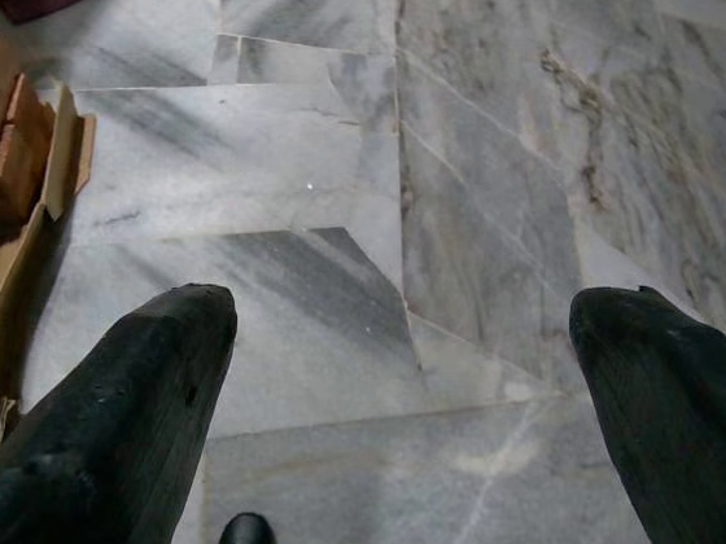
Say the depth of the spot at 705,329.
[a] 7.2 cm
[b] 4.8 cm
a
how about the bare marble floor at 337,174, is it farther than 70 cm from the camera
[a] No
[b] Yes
b
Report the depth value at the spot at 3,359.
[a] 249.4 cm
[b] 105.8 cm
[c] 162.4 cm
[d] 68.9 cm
d
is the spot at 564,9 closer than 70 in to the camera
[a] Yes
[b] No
a
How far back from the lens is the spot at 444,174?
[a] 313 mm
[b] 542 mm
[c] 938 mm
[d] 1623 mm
c
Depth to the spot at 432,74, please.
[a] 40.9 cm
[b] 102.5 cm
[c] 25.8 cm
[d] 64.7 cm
b
